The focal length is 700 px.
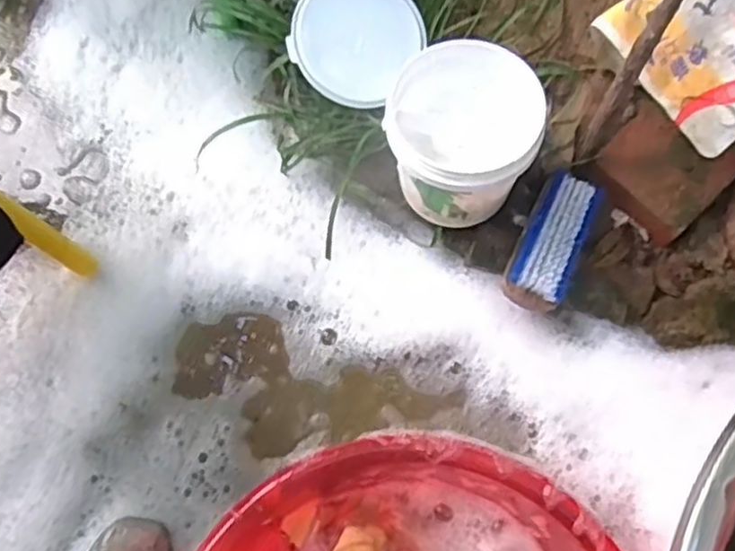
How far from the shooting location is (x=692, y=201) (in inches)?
25.18

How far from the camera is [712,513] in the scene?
464 mm

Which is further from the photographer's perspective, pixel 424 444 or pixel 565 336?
pixel 565 336

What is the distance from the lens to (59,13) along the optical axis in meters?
0.792

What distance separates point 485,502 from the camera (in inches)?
22.78

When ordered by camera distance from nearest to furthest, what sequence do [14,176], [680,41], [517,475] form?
[517,475], [680,41], [14,176]

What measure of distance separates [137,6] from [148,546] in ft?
1.846

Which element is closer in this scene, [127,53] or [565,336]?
[565,336]

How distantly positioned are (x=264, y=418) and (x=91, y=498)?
16.5 cm

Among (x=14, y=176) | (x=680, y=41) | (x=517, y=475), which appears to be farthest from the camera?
(x=14, y=176)

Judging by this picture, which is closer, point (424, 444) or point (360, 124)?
point (424, 444)

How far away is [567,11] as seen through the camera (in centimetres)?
70.2

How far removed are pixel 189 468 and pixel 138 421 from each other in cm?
6.6

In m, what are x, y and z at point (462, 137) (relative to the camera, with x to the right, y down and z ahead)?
(0.085, -0.123, 0.620)

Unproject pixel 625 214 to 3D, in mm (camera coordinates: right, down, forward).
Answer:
(251, -59, 674)

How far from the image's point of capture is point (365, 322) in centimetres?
66.8

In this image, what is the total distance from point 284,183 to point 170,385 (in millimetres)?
223

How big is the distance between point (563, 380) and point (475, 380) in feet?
0.264

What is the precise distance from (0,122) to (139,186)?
173mm

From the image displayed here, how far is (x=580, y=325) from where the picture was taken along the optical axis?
65.8 centimetres

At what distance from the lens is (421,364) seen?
2.164 ft

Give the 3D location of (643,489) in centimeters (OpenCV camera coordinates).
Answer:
(24.3, 18.9, 61.6)

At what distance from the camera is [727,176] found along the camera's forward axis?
64.1 cm
